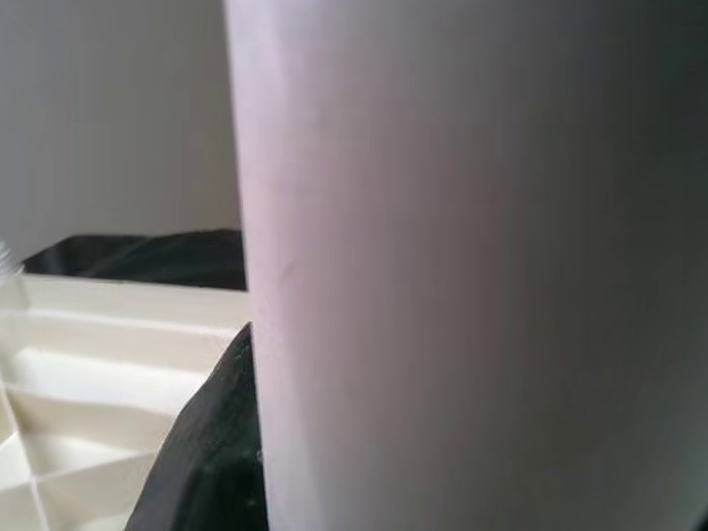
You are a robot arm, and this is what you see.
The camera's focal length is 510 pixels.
Q1. The surface at (x=547, y=431) is how far from the camera?
A1. 5.7 centimetres.

Q2. Distance from the surface at (x=534, y=319) to the surface at (x=362, y=332)?
A2. 1.9 centimetres.

Q3. What's the z-distance of the surface at (x=362, y=332) from the camera?
A3. 5.7 centimetres.

